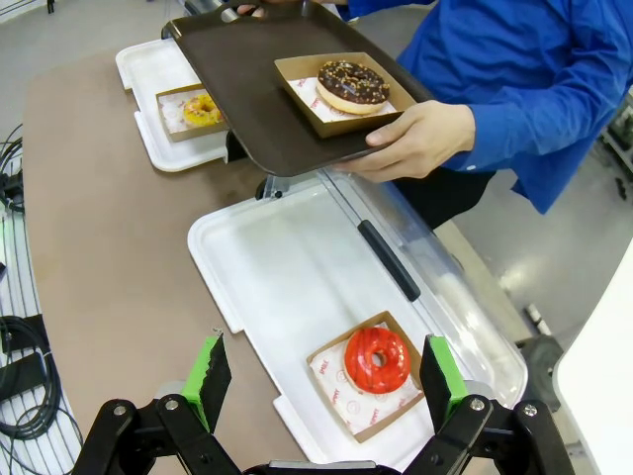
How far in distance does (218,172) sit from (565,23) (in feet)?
2.16

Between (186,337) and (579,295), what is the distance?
2.40 metres

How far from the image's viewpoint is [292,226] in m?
0.57

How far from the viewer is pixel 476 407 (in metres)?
0.09

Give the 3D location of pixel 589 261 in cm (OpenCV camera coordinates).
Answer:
(200.4, 12.2, 208.9)

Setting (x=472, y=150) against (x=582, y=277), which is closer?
(x=472, y=150)

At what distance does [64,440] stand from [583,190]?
3.57 metres

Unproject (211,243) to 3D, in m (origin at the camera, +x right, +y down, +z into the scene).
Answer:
(-0.156, -0.002, 0.514)

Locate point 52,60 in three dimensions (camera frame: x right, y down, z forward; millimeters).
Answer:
(-1952, -1362, 1871)

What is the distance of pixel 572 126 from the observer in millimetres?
401

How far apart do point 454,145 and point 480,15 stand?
0.34 meters

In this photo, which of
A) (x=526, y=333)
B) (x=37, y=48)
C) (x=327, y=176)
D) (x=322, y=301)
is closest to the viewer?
(x=322, y=301)

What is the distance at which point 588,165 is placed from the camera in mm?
2817

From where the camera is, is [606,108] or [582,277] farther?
[582,277]

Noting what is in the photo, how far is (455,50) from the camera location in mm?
546

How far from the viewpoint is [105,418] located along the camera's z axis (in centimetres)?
8.0

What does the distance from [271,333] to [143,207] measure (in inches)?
11.41

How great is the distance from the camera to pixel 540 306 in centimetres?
177.2

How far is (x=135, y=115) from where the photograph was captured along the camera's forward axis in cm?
59.1

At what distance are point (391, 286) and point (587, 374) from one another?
51.5 cm

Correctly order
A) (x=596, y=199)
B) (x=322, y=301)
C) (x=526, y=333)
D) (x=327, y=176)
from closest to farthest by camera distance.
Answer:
(x=322, y=301) → (x=327, y=176) → (x=526, y=333) → (x=596, y=199)

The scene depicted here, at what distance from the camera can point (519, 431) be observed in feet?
0.25

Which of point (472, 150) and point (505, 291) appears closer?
point (472, 150)
